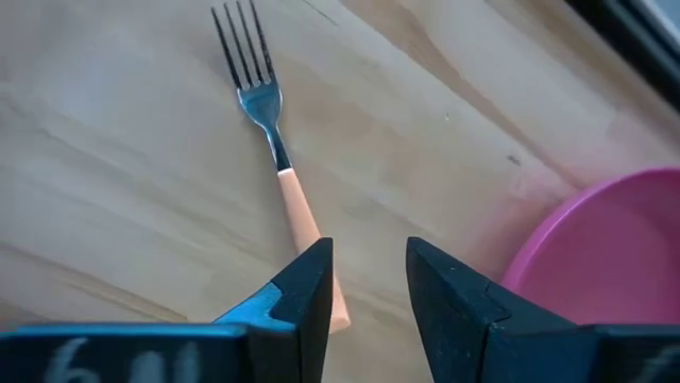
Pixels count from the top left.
How do I reposition the tool tip sideways and up or down so it's aimed at the fork near (274, 151)?
left 5.1 centimeters / up 0.9 centimeters
How far must I push the gripper forward so the fingertips line up with the fork near (274, 151)?
10.7 centimeters
